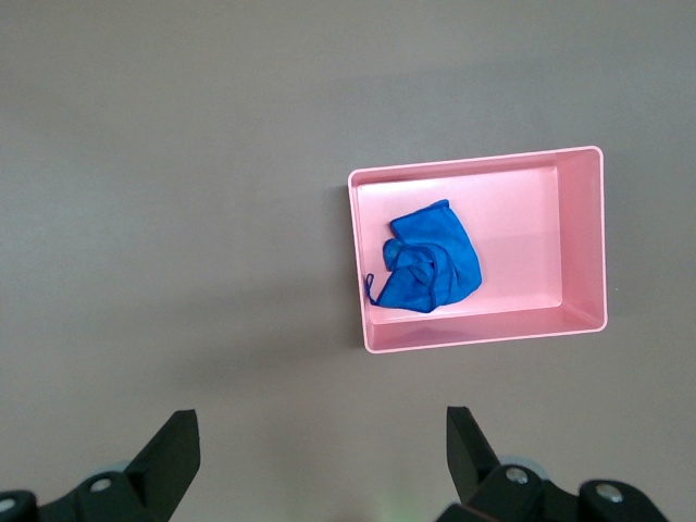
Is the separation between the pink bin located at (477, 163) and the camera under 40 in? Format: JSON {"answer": true}
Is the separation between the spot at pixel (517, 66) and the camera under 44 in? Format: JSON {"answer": true}
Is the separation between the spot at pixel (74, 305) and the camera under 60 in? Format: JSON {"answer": true}
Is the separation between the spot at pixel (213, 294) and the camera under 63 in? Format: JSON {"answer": true}
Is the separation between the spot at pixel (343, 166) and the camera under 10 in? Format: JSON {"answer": false}
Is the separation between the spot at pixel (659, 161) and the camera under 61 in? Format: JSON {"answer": true}
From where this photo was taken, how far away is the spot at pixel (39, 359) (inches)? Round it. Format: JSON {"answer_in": 27}
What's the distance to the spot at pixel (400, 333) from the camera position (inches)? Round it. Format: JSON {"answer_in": 24}
